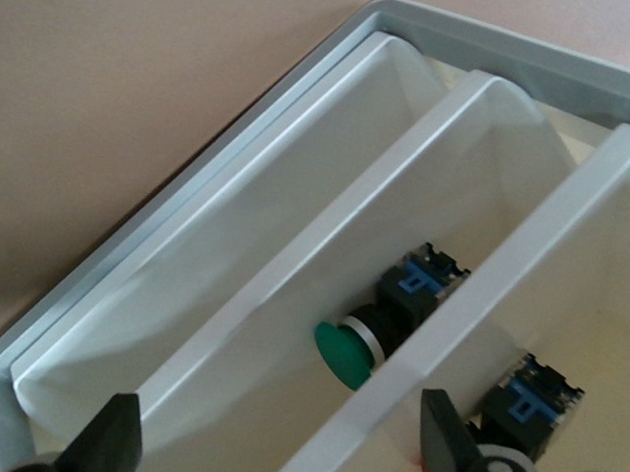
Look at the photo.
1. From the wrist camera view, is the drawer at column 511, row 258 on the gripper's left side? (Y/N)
N
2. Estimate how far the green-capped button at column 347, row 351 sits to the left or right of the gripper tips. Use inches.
1 inch to the right
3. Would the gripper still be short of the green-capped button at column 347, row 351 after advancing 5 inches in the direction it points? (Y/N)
N
